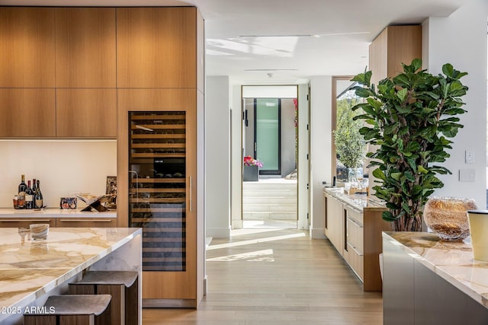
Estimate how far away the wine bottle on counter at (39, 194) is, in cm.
407.8
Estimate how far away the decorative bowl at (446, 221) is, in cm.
210.2
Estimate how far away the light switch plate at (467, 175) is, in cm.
403.1
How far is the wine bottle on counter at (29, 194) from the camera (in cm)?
397.9
